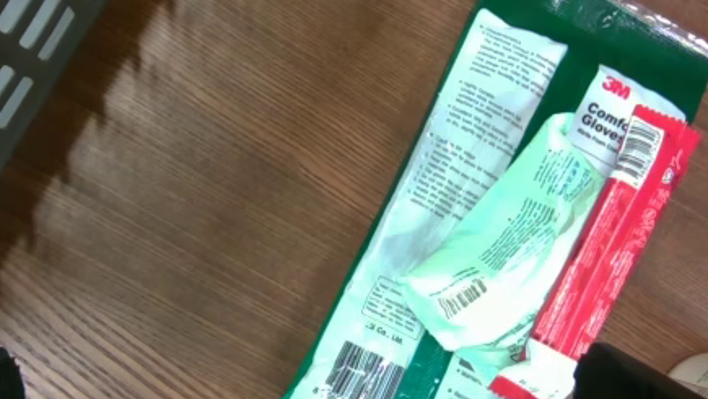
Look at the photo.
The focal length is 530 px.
Measured at the fingertips, my distance to the green packet at (x=511, y=271) is eighteen centimetres.
